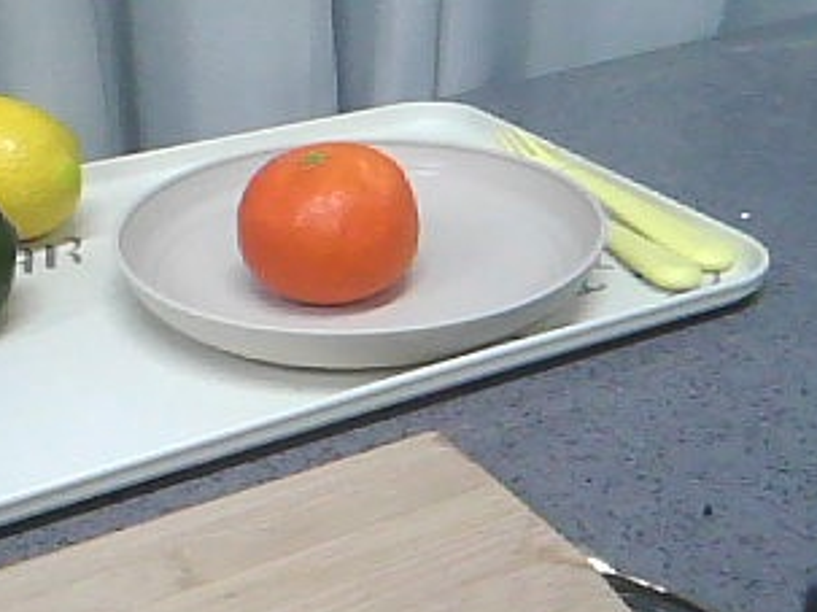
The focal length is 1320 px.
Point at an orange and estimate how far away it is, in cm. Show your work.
Pixel: (327, 225)
Endpoints: (238, 223), (419, 223)
Size in the image = 419 - 238 = 181 px
True size ~ 6.8 cm
Depth = focal length * true size / size in the image = 1320 * 6.8 / 181 = 49.6 cm
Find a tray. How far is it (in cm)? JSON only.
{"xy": [76, 400], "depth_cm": 45.5}
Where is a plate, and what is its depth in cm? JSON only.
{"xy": [513, 235], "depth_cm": 57.5}
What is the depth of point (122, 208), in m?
0.604
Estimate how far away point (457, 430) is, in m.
0.443
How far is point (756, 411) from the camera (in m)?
0.450
